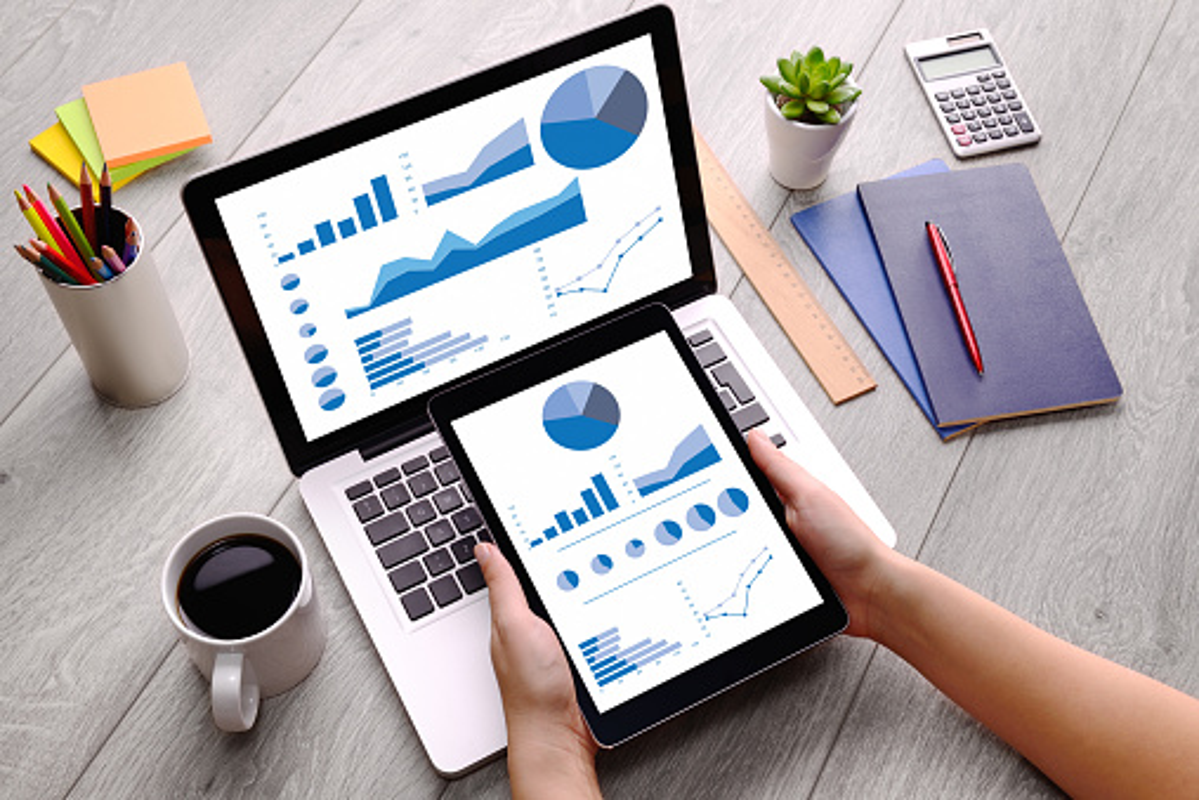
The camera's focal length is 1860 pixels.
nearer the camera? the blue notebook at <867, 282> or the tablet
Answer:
the tablet
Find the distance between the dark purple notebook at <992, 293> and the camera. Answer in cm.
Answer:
126.4 cm
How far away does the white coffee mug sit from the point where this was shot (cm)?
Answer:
104.9 cm
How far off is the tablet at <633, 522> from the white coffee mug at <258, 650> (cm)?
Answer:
23.0 cm
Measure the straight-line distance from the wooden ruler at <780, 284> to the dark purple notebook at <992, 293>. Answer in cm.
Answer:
14.4 cm
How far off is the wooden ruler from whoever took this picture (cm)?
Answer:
127.0 cm
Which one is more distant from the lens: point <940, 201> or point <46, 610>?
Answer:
point <940, 201>
